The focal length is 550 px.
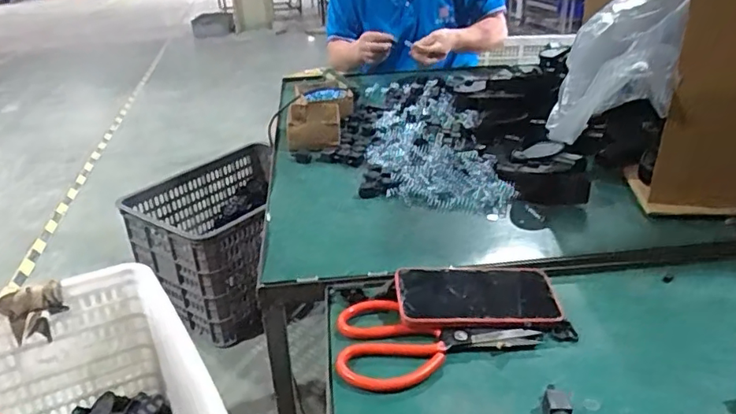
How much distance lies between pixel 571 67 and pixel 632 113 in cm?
11.3

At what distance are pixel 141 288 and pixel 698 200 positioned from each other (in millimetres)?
975

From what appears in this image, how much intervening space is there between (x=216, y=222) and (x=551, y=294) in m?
1.41

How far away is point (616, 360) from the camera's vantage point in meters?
0.50

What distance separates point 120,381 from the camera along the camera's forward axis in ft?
3.87

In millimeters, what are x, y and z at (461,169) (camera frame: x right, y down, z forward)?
(142, -57, 830)

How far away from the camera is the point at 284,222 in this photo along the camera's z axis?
2.452ft

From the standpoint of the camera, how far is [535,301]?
0.55 metres

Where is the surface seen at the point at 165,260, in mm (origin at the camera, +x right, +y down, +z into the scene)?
(-566, 151, 1523)

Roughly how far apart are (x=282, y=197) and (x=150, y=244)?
884 millimetres

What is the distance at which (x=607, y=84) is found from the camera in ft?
2.18

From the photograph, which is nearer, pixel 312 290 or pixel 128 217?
pixel 312 290

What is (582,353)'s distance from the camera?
0.51 m

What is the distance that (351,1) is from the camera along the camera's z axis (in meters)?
1.36

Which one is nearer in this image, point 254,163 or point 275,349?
point 275,349

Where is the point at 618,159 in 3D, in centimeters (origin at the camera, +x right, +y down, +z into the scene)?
(36.9, -7.0, 80.2)

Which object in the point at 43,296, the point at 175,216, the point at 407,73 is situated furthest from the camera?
the point at 175,216

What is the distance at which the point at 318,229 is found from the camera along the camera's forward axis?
726mm

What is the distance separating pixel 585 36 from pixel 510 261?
1.285 feet

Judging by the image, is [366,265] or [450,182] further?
[450,182]

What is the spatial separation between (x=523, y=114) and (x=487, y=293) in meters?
0.46

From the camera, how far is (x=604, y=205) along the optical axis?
739mm

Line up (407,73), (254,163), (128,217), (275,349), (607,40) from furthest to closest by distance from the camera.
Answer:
(254,163) > (128,217) > (407,73) > (607,40) > (275,349)
